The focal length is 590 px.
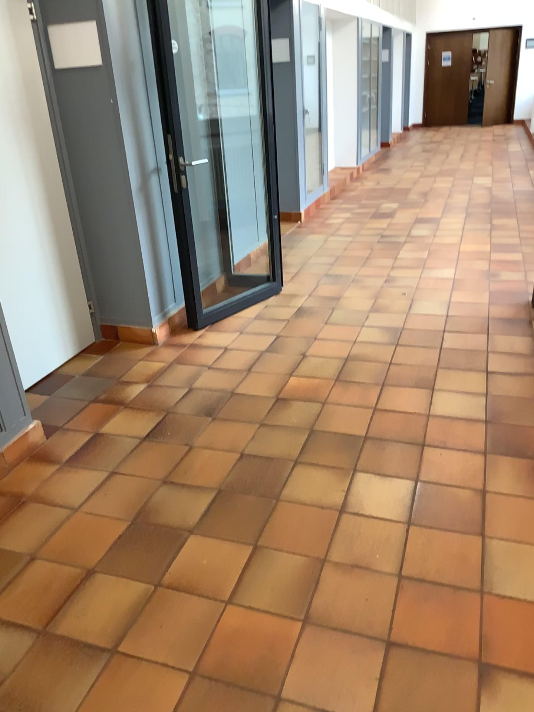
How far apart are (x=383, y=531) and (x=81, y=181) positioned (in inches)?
100

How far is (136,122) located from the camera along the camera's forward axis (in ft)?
11.1

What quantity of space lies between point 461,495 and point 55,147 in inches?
110

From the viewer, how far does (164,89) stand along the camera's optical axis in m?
3.54

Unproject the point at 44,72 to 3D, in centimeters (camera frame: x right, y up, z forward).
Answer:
(-120, 150, 320)

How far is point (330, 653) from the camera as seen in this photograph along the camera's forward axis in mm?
1670

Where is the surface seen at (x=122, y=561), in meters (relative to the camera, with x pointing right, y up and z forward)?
(-0.49, -0.74, 2.04)

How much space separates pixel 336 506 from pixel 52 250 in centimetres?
216

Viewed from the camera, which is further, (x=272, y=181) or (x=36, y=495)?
(x=272, y=181)

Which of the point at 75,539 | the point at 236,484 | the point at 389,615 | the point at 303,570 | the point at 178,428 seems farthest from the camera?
the point at 178,428

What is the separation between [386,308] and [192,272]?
1.36m

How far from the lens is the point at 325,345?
143 inches

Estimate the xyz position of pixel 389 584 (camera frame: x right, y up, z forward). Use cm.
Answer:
(39, -75, 188)

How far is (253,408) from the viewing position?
2.97 metres

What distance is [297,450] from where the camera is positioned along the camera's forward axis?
261 centimetres

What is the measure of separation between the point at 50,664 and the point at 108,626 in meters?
0.18

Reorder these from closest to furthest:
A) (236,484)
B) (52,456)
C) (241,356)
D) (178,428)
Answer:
(236,484) < (52,456) < (178,428) < (241,356)

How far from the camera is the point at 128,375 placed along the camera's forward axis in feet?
11.1

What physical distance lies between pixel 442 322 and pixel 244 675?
270cm

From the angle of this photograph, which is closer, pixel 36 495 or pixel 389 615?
pixel 389 615

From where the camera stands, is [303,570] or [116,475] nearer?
[303,570]

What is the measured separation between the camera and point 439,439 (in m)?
2.63

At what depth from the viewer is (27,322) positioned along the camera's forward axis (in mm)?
3199
